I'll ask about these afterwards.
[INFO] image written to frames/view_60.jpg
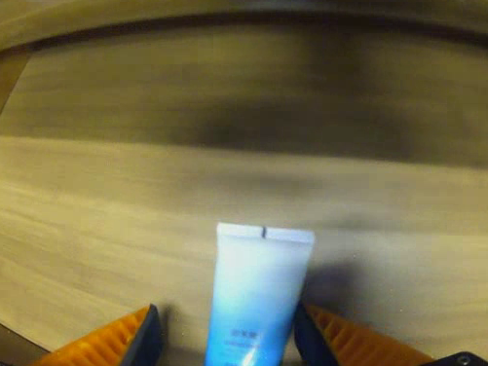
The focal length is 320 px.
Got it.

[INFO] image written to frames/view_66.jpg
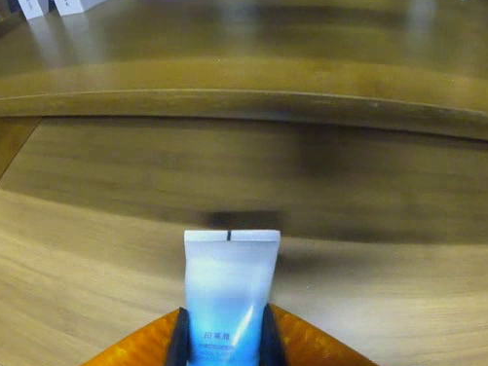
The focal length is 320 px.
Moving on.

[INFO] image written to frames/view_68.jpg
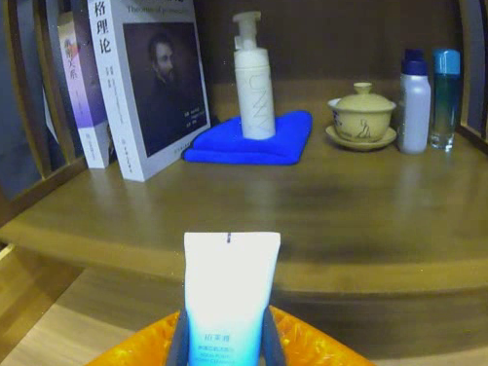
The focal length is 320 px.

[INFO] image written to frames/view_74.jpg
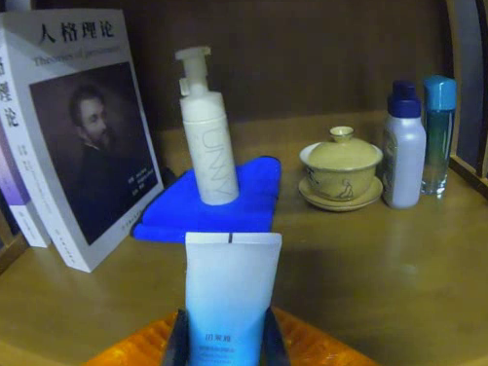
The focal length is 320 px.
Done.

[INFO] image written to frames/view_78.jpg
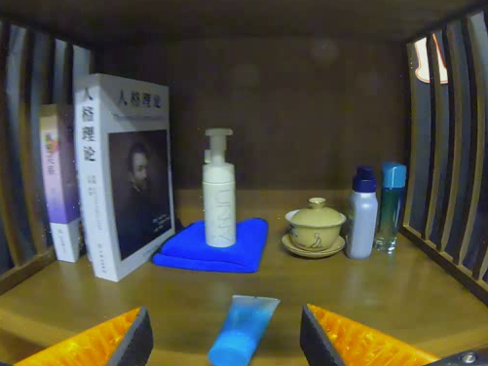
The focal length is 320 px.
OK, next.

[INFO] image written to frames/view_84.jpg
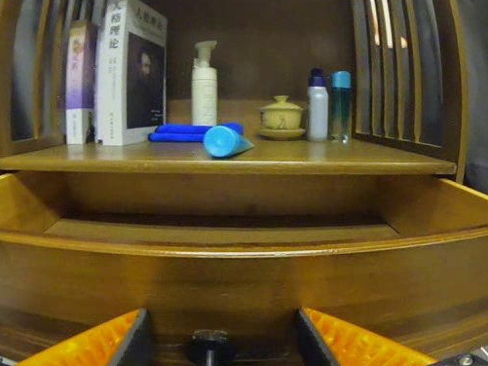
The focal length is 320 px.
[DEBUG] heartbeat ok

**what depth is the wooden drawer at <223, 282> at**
13.6 cm.

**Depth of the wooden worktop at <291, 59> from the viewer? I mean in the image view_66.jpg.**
10.9 cm.

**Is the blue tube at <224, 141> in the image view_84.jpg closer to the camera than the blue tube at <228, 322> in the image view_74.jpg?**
No.

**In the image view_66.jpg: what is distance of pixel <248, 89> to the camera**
9.9 cm.

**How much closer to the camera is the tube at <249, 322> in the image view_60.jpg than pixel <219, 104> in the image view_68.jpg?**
38.2 cm.

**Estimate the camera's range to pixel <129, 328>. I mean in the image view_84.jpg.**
11.7 cm.

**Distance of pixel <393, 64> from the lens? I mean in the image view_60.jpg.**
18.1 cm.

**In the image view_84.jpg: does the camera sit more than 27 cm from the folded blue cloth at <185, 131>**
Yes.

